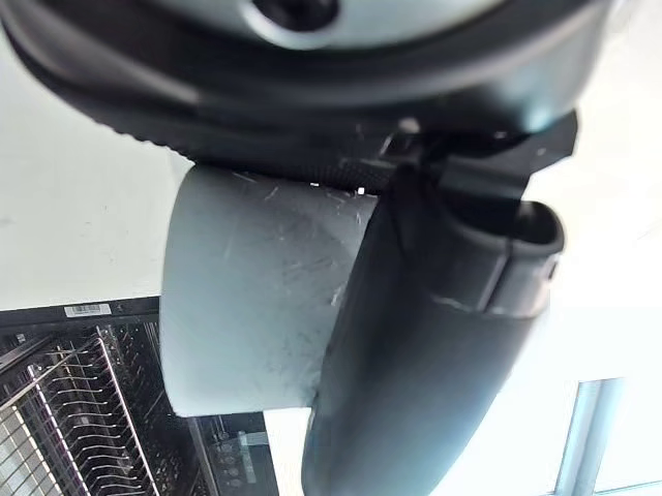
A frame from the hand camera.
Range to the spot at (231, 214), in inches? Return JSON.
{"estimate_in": 3.4}
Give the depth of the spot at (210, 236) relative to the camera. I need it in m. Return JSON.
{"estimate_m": 0.083}
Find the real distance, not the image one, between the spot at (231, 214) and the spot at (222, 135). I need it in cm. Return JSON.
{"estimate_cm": 3.2}
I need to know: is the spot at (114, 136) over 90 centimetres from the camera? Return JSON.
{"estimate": false}
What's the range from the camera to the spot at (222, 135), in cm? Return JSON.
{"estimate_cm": 5.7}
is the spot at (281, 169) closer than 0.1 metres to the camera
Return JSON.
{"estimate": true}
